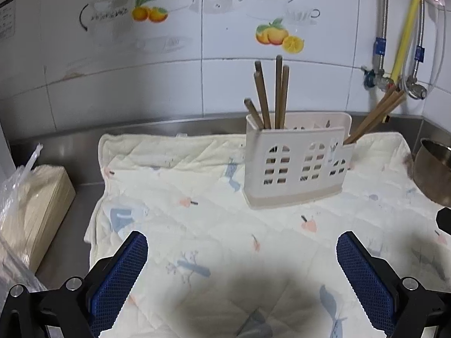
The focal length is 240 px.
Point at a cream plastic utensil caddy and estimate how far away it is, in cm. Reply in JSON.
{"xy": [300, 162], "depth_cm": 35.9}
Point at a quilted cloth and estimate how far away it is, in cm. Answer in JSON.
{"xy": [240, 295], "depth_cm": 25.6}
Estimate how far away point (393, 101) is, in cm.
30.6
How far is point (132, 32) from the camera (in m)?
0.34
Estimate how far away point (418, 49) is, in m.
0.41
